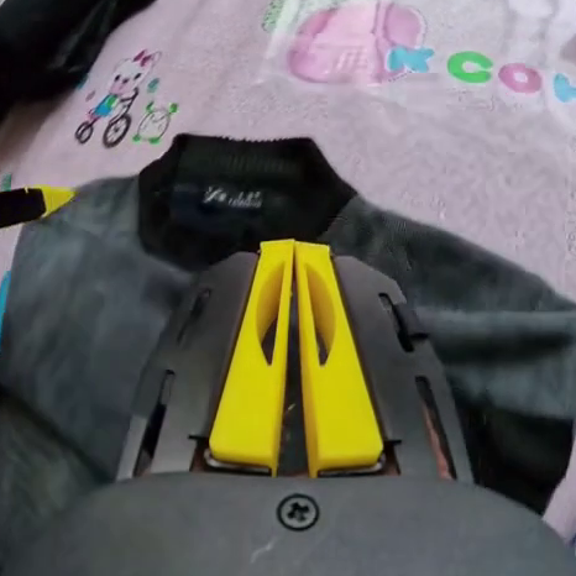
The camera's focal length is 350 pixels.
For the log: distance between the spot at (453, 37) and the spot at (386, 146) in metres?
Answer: 0.166
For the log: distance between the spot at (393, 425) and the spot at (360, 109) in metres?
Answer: 0.319
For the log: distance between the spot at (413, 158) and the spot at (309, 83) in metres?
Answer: 0.151
